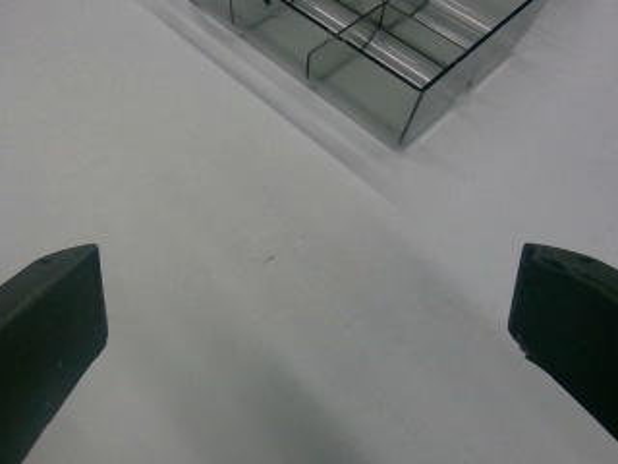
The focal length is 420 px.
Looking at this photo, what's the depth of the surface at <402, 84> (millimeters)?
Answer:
177
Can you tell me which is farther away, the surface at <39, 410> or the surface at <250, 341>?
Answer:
surface at <250, 341>
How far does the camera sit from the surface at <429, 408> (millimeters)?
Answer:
161
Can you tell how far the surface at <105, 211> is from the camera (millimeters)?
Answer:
186
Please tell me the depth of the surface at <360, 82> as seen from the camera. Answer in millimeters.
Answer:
200
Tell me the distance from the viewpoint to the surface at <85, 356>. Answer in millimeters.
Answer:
79
